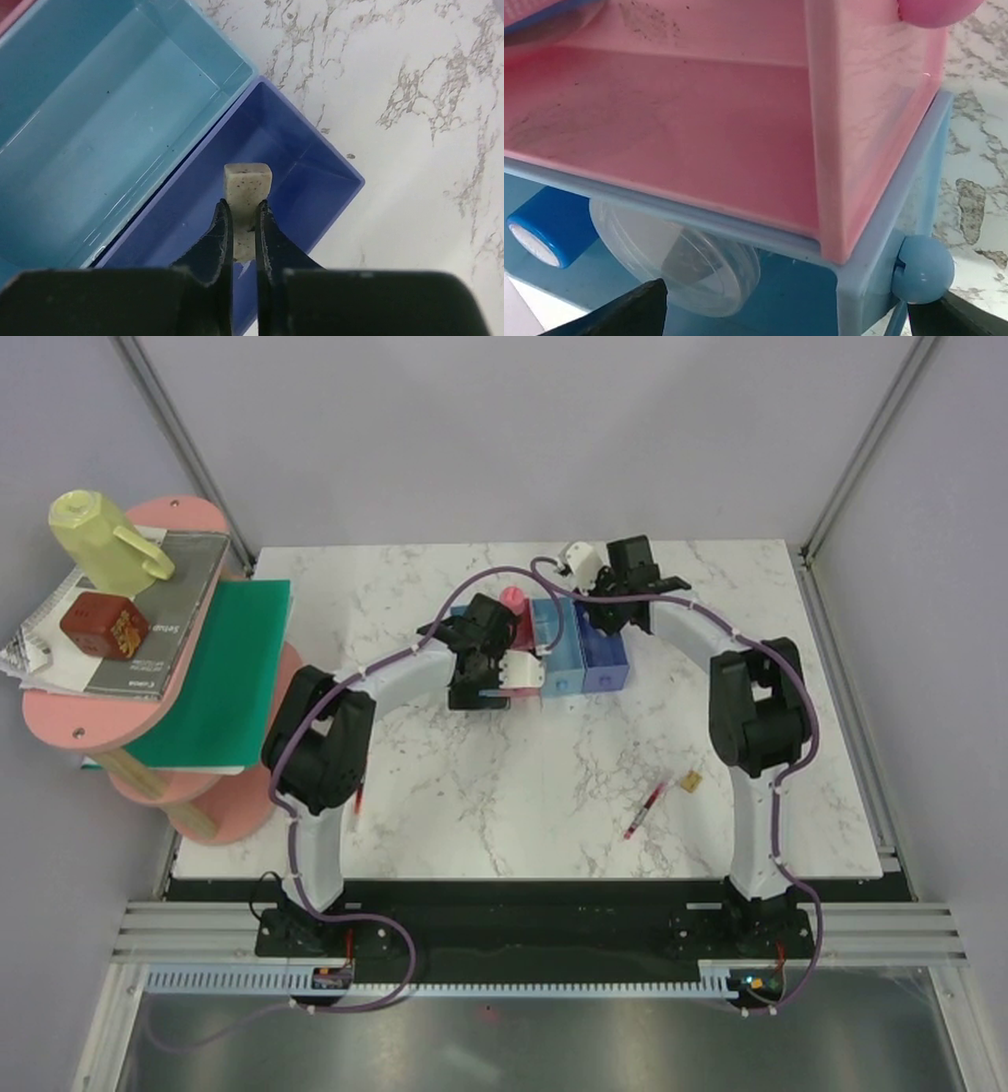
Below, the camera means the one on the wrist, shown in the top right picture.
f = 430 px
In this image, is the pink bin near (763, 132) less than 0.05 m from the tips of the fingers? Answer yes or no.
No

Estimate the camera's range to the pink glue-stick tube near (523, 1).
0.120 m

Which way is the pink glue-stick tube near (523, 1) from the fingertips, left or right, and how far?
Left by 0.074 m

